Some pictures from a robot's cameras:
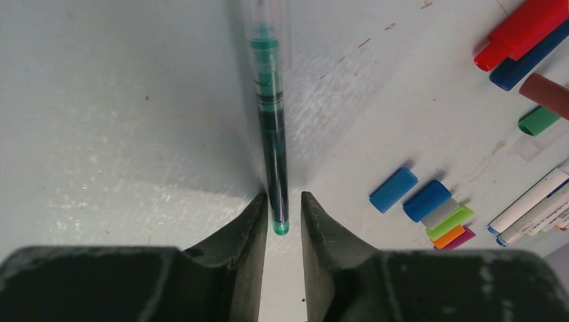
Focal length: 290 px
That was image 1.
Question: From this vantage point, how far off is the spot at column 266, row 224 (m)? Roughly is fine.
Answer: 0.16 m

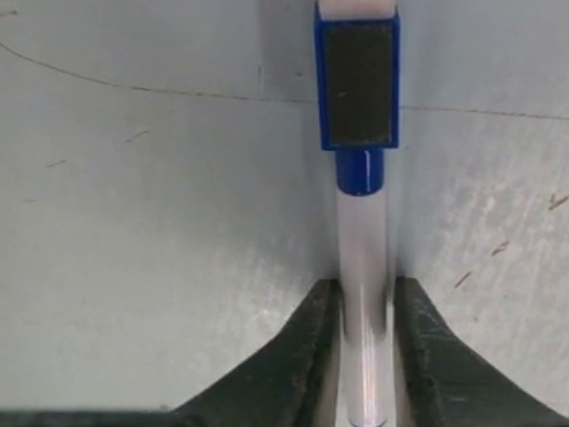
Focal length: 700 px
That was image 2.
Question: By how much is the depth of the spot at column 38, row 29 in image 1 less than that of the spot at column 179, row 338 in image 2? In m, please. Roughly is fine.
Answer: 0.09 m

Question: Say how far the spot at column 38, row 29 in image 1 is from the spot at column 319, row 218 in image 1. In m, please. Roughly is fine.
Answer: 0.10 m

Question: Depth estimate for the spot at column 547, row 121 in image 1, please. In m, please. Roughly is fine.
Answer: 0.18 m

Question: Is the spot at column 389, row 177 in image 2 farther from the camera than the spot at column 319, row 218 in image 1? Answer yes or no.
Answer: yes

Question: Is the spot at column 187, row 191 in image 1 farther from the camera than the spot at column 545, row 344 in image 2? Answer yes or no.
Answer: no

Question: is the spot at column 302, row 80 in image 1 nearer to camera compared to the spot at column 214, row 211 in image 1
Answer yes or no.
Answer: yes

